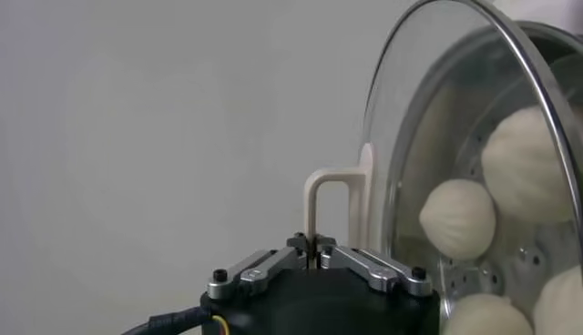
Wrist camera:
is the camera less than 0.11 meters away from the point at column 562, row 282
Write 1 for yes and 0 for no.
0
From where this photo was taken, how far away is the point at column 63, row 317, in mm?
604
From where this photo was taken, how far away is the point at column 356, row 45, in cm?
52.2
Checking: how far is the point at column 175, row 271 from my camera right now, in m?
0.586
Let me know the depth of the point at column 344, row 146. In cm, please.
54.3
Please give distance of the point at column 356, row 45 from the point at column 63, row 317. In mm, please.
781
